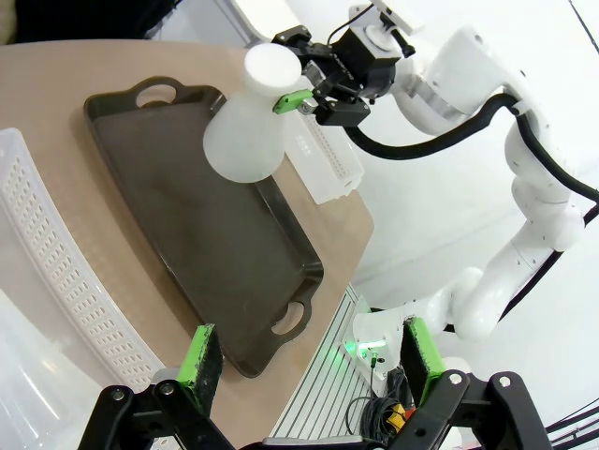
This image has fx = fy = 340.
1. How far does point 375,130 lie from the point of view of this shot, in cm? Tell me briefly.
140.1 centimetres.
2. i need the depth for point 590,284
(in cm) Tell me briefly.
109.0 centimetres from the camera.
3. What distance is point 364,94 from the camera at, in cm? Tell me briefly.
Around 36.9 centimetres.
